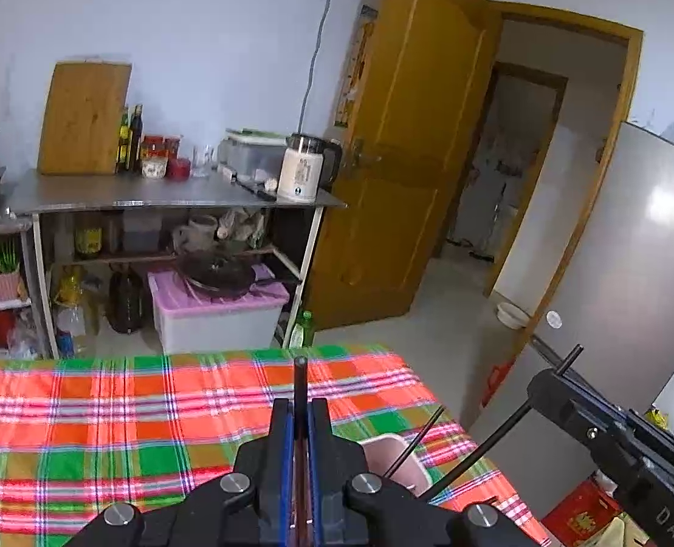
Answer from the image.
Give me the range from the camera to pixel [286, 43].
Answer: approximately 4.7ft
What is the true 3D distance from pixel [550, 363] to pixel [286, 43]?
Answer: approximately 5.4ft
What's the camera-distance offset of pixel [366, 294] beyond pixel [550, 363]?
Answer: approximately 3.2ft
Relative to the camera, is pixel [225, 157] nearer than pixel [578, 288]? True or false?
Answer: false
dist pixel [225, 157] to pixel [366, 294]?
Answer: approximately 3.3ft
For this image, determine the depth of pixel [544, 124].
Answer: approximately 9.3ft
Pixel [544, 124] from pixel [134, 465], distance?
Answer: approximately 12.0ft
